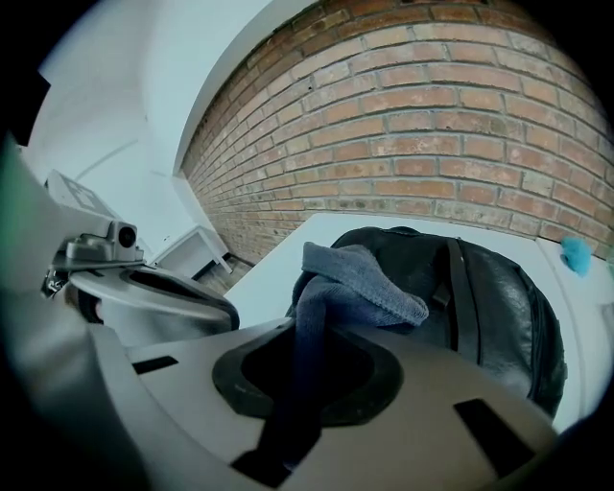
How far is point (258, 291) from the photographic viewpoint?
34.2cm

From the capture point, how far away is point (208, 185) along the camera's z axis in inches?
44.83

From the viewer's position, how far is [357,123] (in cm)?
31.8

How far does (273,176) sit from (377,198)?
468mm

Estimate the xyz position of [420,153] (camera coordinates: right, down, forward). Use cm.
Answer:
(28.6, -24.0, 27.8)

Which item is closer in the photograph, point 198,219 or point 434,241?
point 434,241

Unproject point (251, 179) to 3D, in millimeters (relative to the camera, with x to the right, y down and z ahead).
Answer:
(-320, -378, 736)

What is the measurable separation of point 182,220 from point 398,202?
2.308 meters

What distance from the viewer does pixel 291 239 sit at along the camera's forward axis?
1.627 feet

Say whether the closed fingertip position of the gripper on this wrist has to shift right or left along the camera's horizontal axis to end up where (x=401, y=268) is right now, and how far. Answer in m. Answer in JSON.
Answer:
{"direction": "right", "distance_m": 0.099}

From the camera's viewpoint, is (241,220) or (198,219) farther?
(198,219)

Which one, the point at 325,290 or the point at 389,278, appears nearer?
the point at 325,290

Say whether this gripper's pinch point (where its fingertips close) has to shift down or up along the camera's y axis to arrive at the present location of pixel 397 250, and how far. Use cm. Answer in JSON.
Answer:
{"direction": "up", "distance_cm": 4.9}

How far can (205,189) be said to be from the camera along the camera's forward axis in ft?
4.051

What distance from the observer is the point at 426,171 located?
0.294m

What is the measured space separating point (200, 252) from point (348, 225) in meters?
2.278

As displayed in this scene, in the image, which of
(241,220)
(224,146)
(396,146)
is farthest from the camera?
(241,220)

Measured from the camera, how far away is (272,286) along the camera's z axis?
34.4 cm

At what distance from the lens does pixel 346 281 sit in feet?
0.332

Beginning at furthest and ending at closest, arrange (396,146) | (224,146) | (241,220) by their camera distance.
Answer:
(241,220), (224,146), (396,146)

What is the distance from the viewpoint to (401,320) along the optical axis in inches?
3.60

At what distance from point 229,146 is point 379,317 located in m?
0.984

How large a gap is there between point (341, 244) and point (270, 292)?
22.7 cm

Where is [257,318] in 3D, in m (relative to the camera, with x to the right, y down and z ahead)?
(-0.108, 0.151, 0.277)

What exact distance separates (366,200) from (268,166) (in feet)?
1.540

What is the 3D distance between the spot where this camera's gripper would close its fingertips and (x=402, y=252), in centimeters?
12.7

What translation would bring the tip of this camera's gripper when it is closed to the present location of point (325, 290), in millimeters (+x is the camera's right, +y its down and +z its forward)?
(18, -24, -10)
